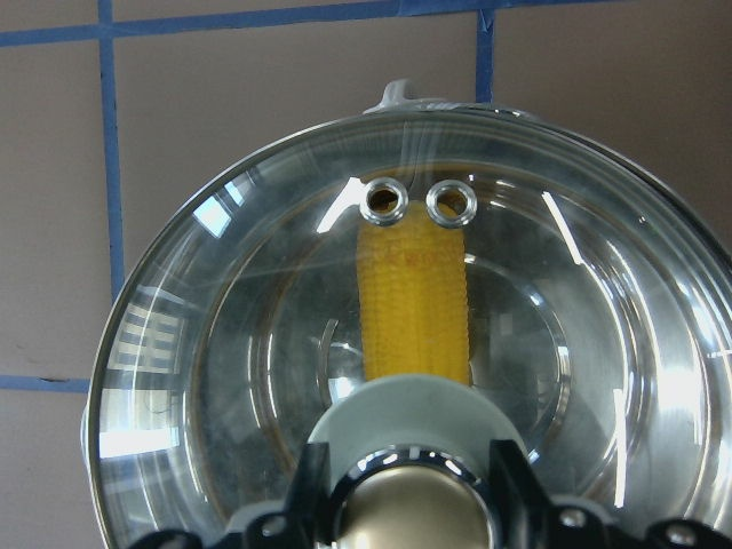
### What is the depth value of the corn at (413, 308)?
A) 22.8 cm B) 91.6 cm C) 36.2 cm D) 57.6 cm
A

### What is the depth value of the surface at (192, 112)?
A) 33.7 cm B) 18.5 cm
A

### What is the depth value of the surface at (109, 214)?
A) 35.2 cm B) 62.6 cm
A

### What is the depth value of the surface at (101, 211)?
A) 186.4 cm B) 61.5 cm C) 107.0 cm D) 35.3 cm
D

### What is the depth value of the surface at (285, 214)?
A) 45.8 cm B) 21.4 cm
B

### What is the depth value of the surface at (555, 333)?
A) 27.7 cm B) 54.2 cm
A

